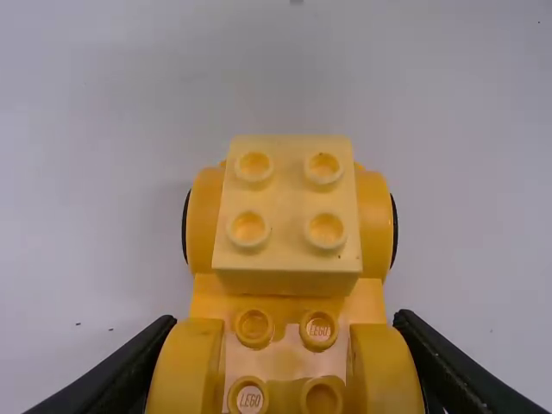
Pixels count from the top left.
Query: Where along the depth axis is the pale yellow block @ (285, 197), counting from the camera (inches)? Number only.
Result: 3.2
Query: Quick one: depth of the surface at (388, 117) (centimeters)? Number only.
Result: 15.3
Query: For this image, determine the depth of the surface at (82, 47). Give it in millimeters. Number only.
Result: 182
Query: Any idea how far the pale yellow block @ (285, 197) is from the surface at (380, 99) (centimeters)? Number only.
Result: 10.5
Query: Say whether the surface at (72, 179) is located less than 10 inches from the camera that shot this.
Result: yes
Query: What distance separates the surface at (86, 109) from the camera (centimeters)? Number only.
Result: 15.7
